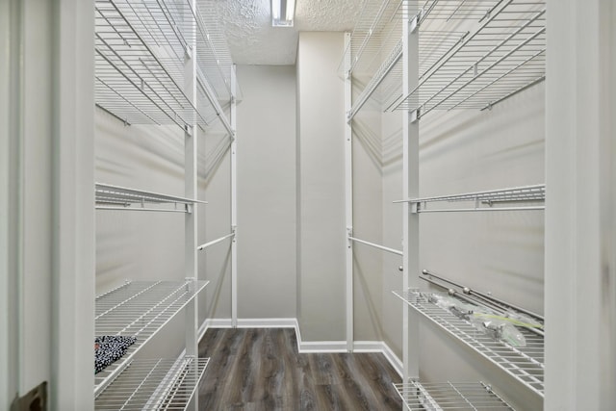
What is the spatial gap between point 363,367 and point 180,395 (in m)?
1.26

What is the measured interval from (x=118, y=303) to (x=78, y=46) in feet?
3.51

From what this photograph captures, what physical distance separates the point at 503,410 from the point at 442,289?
509mm

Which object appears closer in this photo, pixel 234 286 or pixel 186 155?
pixel 186 155

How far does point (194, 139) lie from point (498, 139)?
4.39 feet

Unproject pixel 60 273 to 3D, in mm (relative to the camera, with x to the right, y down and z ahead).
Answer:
(-300, 83, 358)

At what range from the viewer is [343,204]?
7.79ft

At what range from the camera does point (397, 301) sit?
1.99m

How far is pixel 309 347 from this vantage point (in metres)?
2.30

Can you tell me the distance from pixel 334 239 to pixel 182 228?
1137 mm

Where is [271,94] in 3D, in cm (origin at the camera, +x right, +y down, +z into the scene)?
(-35, -107, 286)

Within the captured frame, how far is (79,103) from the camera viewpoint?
38 cm

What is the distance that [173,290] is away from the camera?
1.40m

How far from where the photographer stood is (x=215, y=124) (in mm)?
2771

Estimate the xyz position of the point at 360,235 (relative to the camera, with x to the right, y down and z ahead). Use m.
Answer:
(0.42, 0.24, 2.37)

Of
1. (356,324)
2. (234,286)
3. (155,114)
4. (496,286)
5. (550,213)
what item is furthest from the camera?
(234,286)

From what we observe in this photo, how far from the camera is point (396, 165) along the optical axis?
82.6 inches

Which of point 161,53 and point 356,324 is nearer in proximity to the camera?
point 161,53

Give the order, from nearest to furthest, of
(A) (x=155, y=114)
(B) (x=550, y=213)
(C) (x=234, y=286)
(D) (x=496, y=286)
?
(B) (x=550, y=213)
(D) (x=496, y=286)
(A) (x=155, y=114)
(C) (x=234, y=286)

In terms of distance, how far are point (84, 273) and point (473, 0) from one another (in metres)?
1.54

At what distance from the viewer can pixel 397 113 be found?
6.82ft

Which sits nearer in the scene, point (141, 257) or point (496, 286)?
point (496, 286)

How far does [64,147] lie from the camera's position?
36cm
